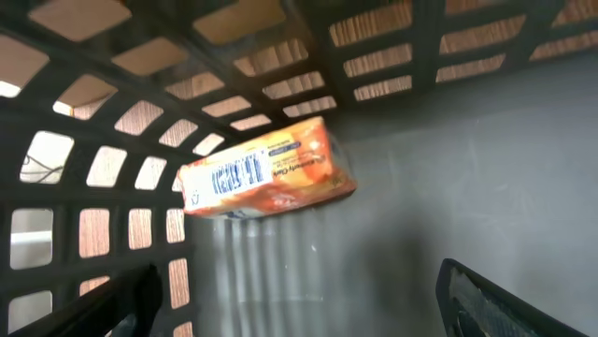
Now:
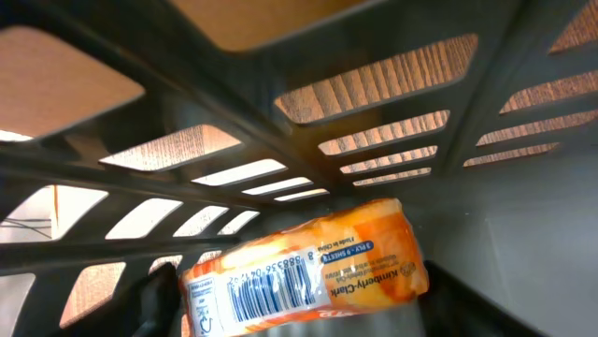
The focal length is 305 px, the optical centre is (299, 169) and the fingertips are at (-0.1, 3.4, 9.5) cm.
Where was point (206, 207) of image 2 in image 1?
[181, 120]
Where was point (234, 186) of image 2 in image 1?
[196, 102]
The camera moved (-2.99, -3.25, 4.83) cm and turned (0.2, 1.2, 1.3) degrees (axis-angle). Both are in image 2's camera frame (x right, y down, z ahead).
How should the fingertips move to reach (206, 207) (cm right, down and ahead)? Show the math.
Match in image 1: (181, 120)
Lens distortion: small
Corrected for the turn = (181, 120) rotated by (-0.2, -1.2, -1.3) degrees = (173, 123)
Disparity in y = 123 - 207 = -84 px
Pixels from centre = 123 - 169 = -46 px
Depth = (focal length · move down - pixels from centre · move ahead) / disparity = (305 · (-3.25) - (-46) · 4.83) / (-84) = (-991.25 - (-222.18)) / (-84) = -769.07 / (-84) = 9.2 cm
Right of the camera = (x - centre x) · depth / focal length = (206 - 299) · 9.2 / 305 = -2.8 cm
Down from the camera = (y - centre y) · depth / focal length = (207 - 169) · 9.2 / 305 = 1.1 cm
Offset = (right, down, depth) - fingertips = (-2.8, 1.1, 9.2) - (-0.1, 3.4, 9.5) = (-2.7, -2.3, -0.3) cm
Between the fingers? no
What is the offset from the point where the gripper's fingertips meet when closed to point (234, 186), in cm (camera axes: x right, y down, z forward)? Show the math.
Match in image 1: (196, 102)
Lens distortion: small
Corrected for the turn = (196, 102) rotated by (-0.2, -1.2, -1.3) degrees = (187, 105)
Disparity in y = 105 - 186 = -81 px
Pixels from centre = 105 - 169 = -64 px
Depth = (focal length · move down - pixels from centre · move ahead) / disparity = (305 · (-3.25) - (-64) · 4.83) / (-81) = (-991.25 - (-309.12)) / (-81) = -682.13 / (-81) = 8.4 cm
Right of the camera = (x - centre x) · depth / focal length = (234 - 299) · 8.4 / 305 = -1.8 cm
Down from the camera = (y - centre y) · depth / focal length = (186 - 169) · 8.4 / 305 = 0.5 cm
Offset = (right, down, depth) - fingertips = (-1.8, 0.5, 8.4) - (-0.1, 3.4, 9.5) = (-1.7, -2.9, -1.1) cm
Between the fingers? no
